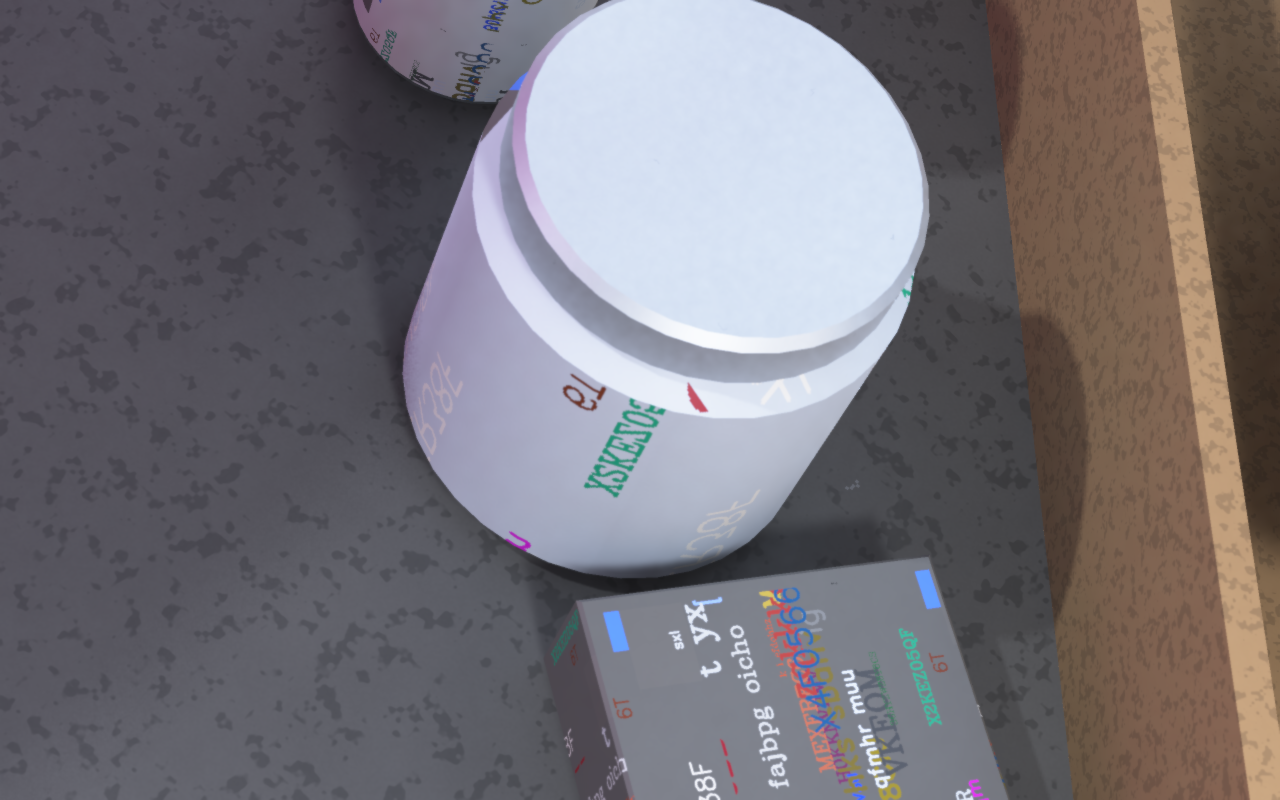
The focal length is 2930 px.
Tell me the distance between the camera and the jar at column 663, row 283. Tell me briefly. Answer: 20.7 in or so.
How far are the jar at column 663, row 283 and point column 1160, row 113 from each other? Tell me briefly. Answer: Best guess: 5.3 in.
From point column 1151, row 61, how far is point column 850, row 510? Tell me briefly. Answer: Close to 4.5 in.
Length of the straight line joining point column 571, row 411 and point column 1120, row 519? Tell me briefly. Answer: Roughly 4.9 in in a straight line.
How far from point column 493, row 273 is point column 1021, row 85? Tell me briefly. Answer: Approximately 7.3 in.
Is point column 493, row 273 nearer the camera than point column 1021, row 85, or is it the reverse? Tell me briefly. Answer: Point column 493, row 273 is closer.
Point column 850, row 510 is how far from the camera? Tell me briefly. Answer: About 24.6 in from the camera.
how far away is point column 1160, row 113 from the camera in this shot
Tell me briefly. Answer: 23.8 in or so.
